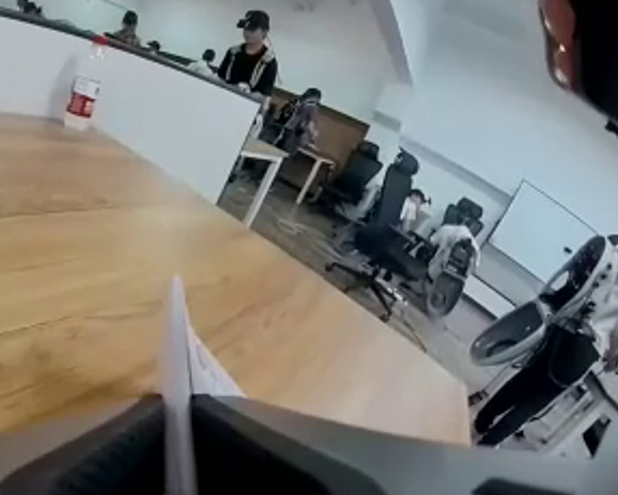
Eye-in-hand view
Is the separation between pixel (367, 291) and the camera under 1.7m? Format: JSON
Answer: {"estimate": false}
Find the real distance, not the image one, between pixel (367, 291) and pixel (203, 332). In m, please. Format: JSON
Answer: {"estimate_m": 2.78}
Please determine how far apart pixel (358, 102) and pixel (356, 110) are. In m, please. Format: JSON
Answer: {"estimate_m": 0.12}
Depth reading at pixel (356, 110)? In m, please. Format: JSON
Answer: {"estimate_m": 4.61}
